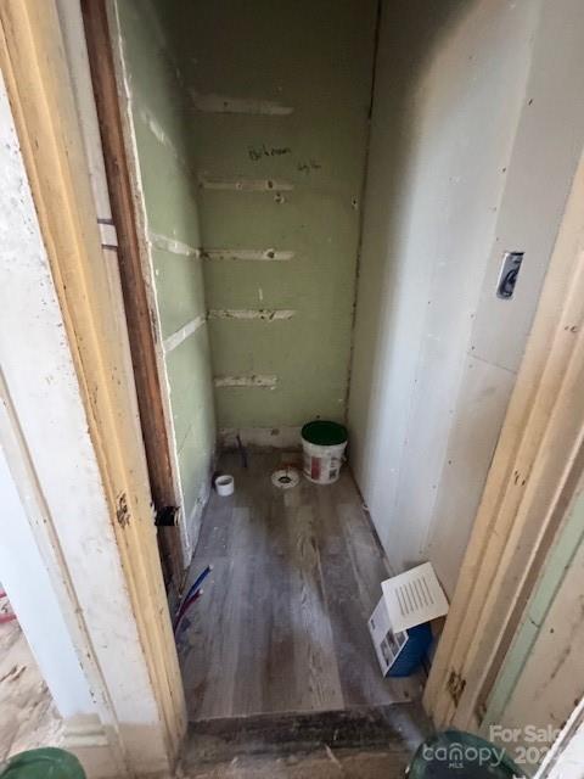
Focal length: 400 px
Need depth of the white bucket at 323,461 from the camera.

192.0 cm

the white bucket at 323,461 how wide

19.0 cm

